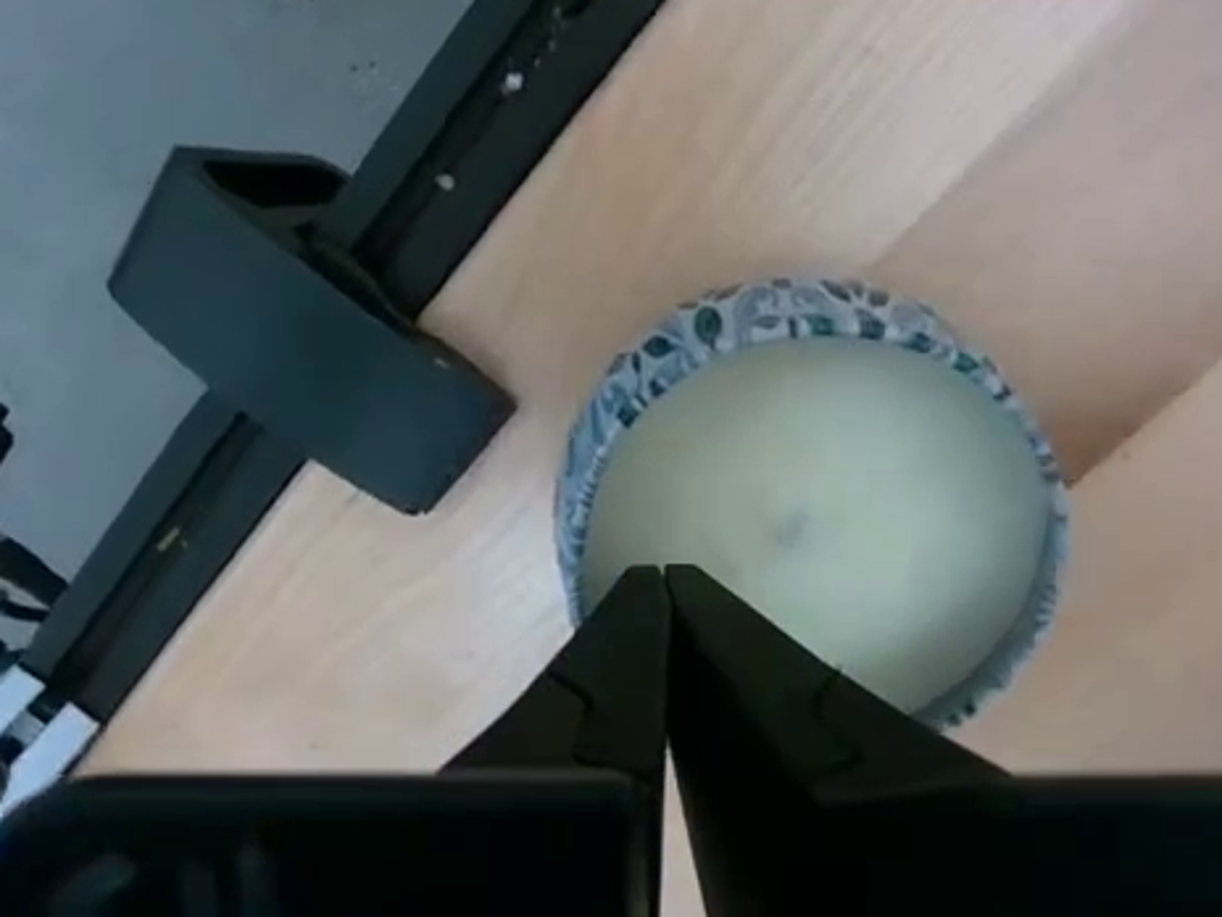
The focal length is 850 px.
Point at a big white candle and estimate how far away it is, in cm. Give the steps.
Location: (825, 472)
Opposite edges: (626, 433), (1037, 574)
Apparent span = √((1037 - 626)² + (574 - 433)²) = 435 px
Physical span ≈ 5.1 cm
Depth = focal length · physical span / apparent span = 850 · 5.1 / 435 = 10.0 cm
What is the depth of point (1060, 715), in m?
0.14
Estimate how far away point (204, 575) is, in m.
0.15
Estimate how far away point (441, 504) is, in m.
0.14
